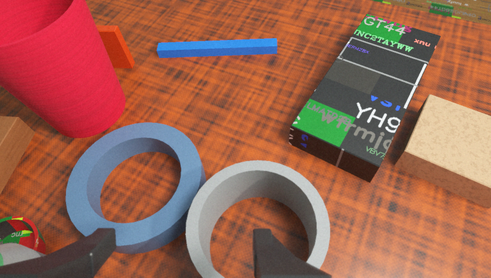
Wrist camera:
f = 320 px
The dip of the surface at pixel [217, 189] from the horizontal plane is 89°.
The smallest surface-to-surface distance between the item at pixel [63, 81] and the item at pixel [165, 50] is 56 mm.
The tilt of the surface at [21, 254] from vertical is 23°.
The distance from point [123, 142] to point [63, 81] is 65 mm.
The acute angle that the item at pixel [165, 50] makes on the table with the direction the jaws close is 1°.
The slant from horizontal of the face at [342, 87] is 0°.
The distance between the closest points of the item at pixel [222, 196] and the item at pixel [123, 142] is 9 mm.
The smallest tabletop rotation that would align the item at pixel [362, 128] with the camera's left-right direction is 57°.
